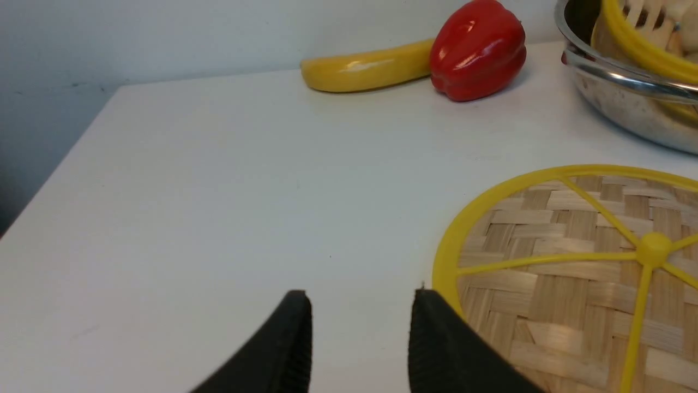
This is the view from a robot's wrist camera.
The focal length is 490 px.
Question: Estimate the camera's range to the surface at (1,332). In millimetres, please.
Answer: 306mm

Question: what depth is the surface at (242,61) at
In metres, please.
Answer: 0.559m

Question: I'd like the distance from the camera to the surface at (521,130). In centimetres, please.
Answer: 42.4cm

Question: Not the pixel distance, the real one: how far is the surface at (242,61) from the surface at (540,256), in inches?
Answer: 15.8in

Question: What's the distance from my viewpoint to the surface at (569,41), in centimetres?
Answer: 35.6cm

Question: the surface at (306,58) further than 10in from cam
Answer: Yes

